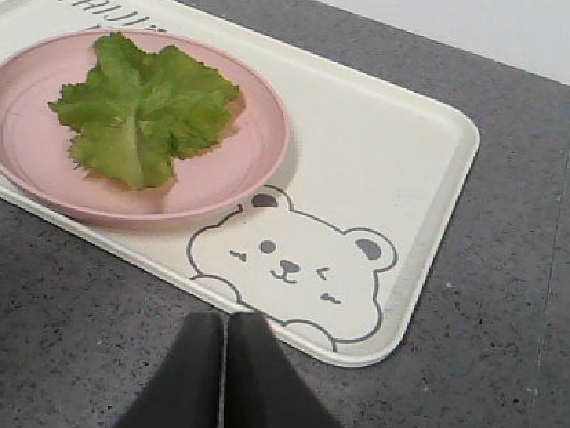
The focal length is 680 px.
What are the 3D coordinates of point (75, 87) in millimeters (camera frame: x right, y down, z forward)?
(-146, -88, 463)

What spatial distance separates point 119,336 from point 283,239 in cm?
11.9

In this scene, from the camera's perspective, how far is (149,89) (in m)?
0.45

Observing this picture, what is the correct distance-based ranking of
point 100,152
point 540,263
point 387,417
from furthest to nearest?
point 540,263, point 100,152, point 387,417

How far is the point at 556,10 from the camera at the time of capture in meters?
0.60

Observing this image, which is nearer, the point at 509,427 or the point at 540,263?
the point at 509,427

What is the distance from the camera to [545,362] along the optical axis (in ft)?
1.27

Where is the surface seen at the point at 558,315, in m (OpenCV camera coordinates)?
(0.158, 0.059, 0.417)

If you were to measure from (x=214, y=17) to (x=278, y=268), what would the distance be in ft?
0.89

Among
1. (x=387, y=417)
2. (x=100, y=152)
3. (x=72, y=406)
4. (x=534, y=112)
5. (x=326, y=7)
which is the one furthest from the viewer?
(x=326, y=7)

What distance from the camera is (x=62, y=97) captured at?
453 millimetres

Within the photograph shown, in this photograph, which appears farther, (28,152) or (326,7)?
(326,7)

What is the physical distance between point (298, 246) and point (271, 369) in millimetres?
316

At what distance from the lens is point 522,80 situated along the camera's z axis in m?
0.62

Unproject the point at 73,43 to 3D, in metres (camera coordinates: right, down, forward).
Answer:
(-0.153, -0.124, 0.481)

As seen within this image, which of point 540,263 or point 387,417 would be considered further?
point 540,263

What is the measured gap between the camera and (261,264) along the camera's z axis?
1.294 ft

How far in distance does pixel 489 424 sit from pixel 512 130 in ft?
0.92

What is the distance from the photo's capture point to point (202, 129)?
17.77 inches

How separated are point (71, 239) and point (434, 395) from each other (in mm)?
211

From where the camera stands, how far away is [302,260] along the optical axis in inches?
15.91

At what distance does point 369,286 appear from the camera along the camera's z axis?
1.310 ft

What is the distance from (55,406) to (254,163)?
0.20m
